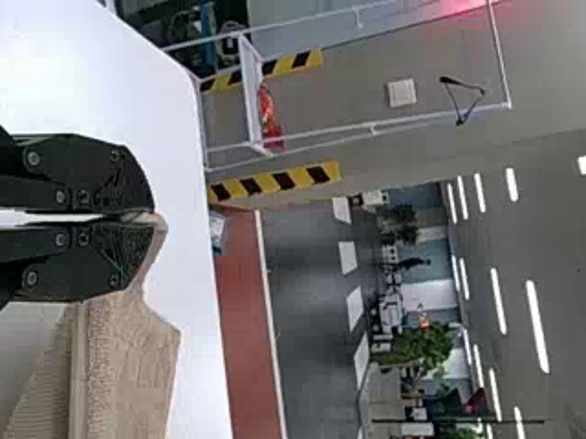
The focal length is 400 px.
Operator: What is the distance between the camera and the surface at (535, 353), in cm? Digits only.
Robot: 598.3
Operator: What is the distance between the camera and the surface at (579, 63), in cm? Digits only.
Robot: 176.1
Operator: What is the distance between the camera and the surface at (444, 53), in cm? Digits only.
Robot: 193.1
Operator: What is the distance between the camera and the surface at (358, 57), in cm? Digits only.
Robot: 205.4
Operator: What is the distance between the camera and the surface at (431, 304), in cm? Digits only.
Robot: 1227.0
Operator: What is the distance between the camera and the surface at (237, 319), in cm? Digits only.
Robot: 263.2
